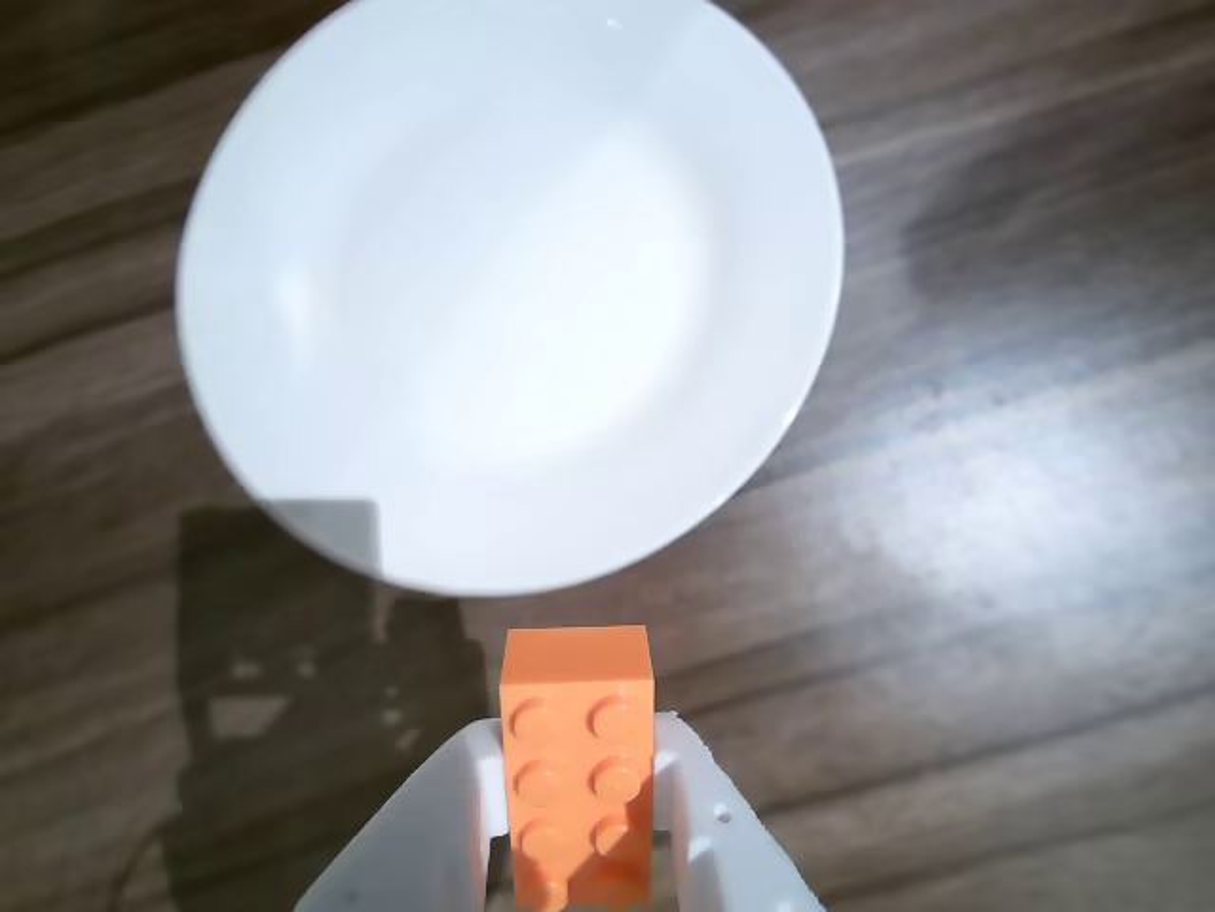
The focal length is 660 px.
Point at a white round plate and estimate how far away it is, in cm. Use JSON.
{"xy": [509, 287], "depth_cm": 20.6}
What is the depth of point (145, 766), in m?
0.204
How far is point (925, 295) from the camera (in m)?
0.192
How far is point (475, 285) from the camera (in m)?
0.208
